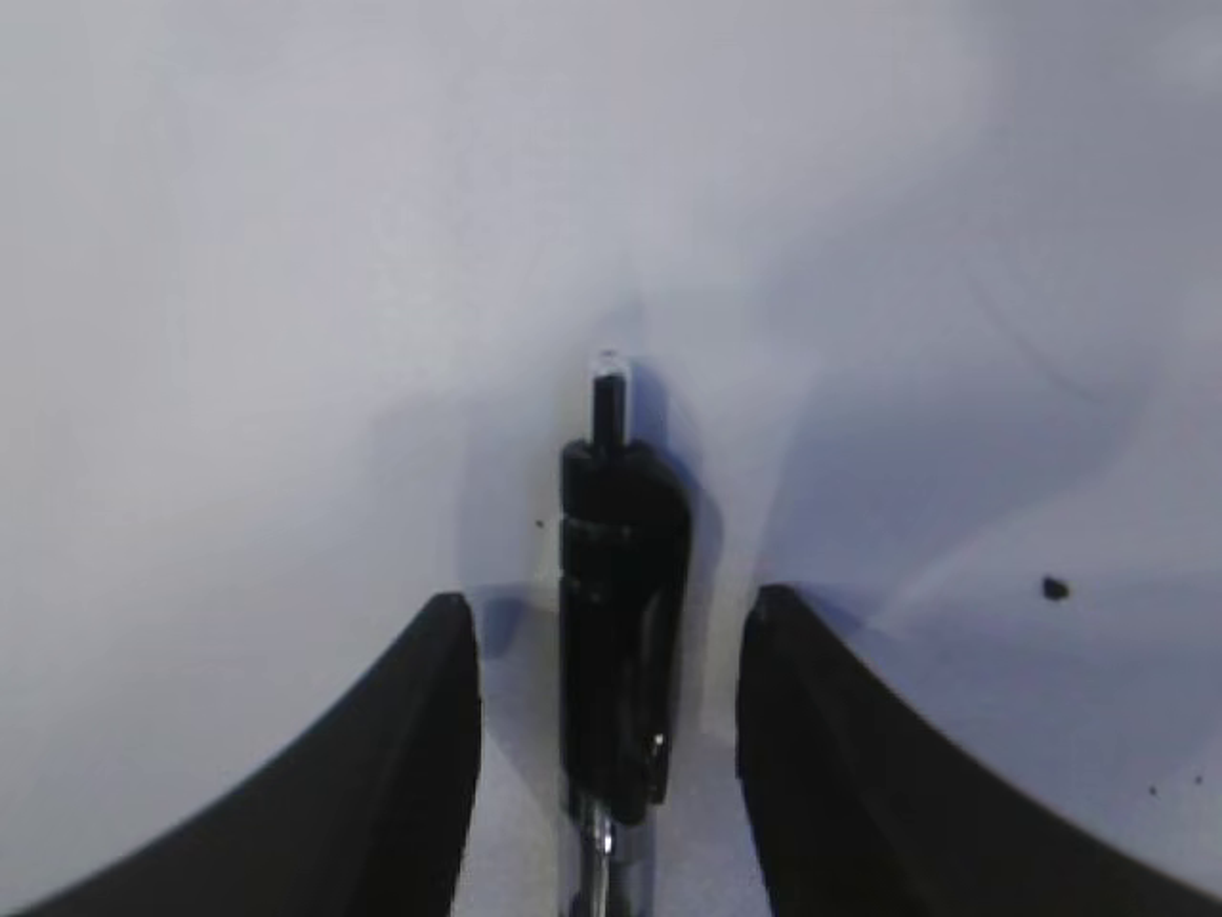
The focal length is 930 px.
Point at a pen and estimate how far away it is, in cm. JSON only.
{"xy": [625, 533], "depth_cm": 11.1}
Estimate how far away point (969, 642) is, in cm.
11.6
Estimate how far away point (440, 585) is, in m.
0.13
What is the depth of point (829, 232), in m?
0.11
